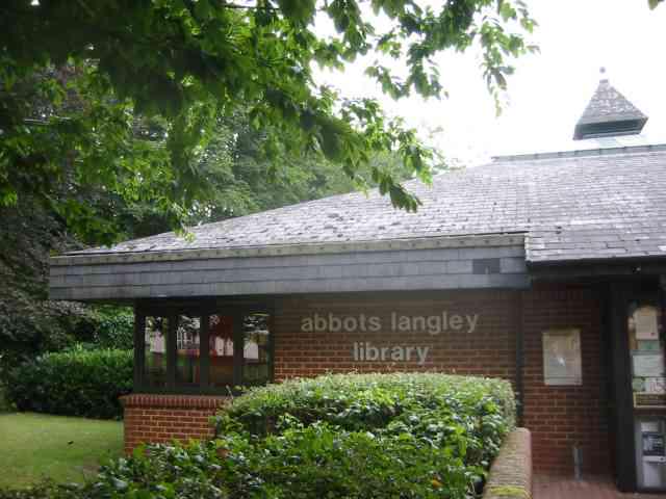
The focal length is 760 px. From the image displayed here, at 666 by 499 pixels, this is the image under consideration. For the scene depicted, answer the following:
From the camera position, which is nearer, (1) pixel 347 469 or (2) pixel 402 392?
(1) pixel 347 469

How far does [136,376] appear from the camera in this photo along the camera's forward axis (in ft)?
36.3

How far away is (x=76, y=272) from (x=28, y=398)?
8768 millimetres

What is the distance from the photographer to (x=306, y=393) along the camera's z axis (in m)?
6.03

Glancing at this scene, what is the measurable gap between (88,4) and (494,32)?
348 centimetres

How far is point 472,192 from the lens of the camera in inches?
472

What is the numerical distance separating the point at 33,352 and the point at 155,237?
10463 mm

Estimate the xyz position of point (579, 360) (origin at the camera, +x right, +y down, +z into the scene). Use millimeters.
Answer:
(3025, 1362, 9383)

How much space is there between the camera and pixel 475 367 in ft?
32.0

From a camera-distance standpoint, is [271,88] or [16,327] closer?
[271,88]

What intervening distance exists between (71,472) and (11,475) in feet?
2.60

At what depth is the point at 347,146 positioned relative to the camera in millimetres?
5168

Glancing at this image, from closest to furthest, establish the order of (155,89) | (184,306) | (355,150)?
(155,89)
(355,150)
(184,306)

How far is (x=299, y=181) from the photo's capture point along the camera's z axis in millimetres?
26281

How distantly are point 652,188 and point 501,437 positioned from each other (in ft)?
20.0

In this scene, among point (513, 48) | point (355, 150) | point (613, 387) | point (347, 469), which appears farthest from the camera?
point (613, 387)

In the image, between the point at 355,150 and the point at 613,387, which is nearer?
the point at 355,150

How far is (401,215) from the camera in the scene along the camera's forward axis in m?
11.1

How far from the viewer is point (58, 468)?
10680mm

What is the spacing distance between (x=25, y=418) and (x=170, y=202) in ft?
35.5

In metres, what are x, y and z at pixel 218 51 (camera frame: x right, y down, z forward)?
(-0.68, -1.17, 4.52)

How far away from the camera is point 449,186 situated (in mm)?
12781

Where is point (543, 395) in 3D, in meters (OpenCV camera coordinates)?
(2.61, 1.81, 9.44)
